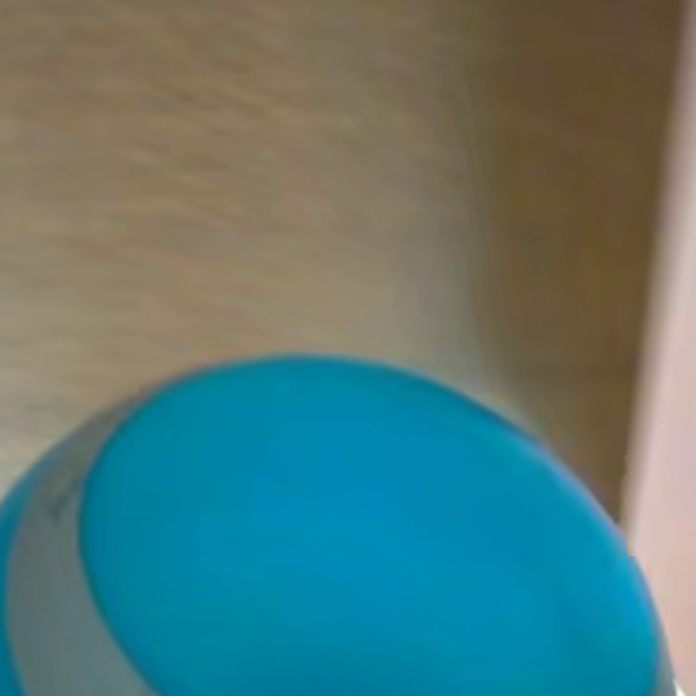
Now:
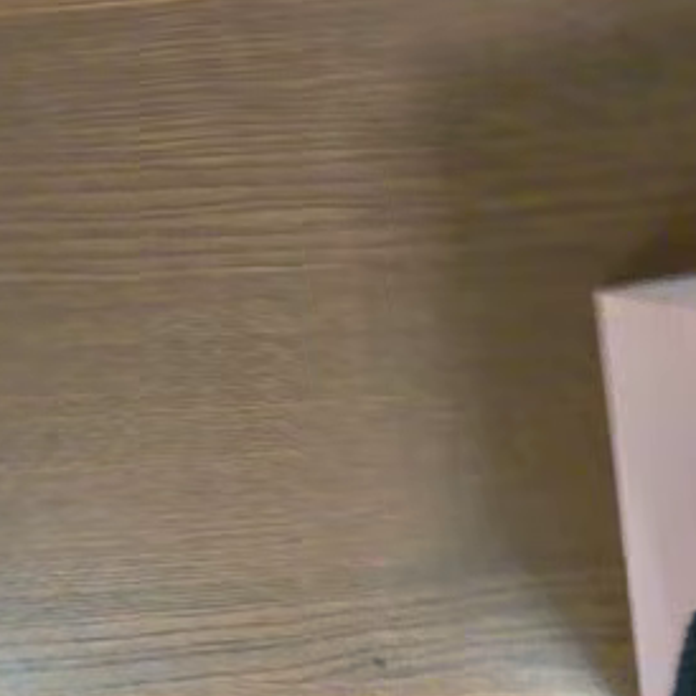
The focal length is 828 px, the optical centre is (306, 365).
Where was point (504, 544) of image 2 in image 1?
[487, 360]
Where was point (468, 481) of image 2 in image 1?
[449, 267]
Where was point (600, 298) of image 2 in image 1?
out of view
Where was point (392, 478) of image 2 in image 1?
[329, 258]
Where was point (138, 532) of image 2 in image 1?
out of view
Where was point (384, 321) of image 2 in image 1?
out of view
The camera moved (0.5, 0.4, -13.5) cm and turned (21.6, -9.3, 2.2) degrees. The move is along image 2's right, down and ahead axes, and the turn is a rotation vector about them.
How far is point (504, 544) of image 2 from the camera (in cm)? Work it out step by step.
Same point in image 1: (487, 360)
Lens distortion: small
Corrected for the turn = (487, 360) rotated by (-21.6, 9.3, -2.2) degrees = (661, 685)
Parallax in x = 661 - 504 = 157 px
Pixels from centre = 661 - 306 = 355 px
Depth = (focal length × move right - pixels from centre × move ahead) / parallax = (828 × 0.5 - 355 × (-13.5)) / 157 = (414 - (-4792.5)) / 157 = 5206.5 / 157 = 33.2 cm
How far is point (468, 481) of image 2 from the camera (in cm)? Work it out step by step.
Same point in image 1: (449, 267)
Lens distortion: small
Corrected for the turn = (449, 267) rotated by (-21.6, 9.3, -2.2) degrees = (602, 579)
Parallax in x = 602 - 468 = 134 px
Pixels from centre = 602 - 306 = 296 px
Depth = (focal length × move right - pixels from centre × move ahead) / parallax = (828 × 0.5 - 296 × (-13.5)) / 134 = (414 - (-3996)) / 134 = 4410 / 134 = 32.9 cm
